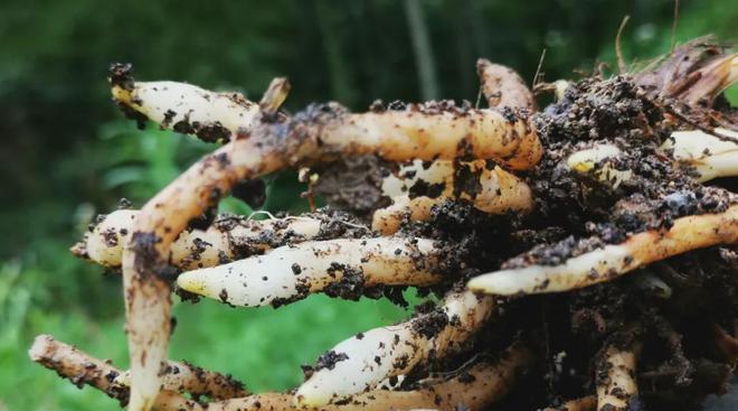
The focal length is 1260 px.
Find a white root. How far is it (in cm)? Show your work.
Location: (318, 271)
Edges: (179, 285), (436, 255)
Span in pixels = √((436 − 179)² + (285 − 255)²) = 259 px
Physical span ≈ 5.3 cm
Depth = focal length × physical span / span in pixels = 1260 × 5.3 / 259 = 25.8 cm
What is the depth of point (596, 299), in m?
0.26
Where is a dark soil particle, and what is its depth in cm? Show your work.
Location: (353, 184)
Edges: (315, 183), (380, 184)
Span in pixels = √((380 − 315)² + (184 − 183)²) = 65 px
Physical span ≈ 1.2 cm
Depth = focal length × physical span / span in pixels = 1260 × 1.2 / 65 = 23.3 cm
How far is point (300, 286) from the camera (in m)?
0.26
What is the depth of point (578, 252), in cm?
23.2
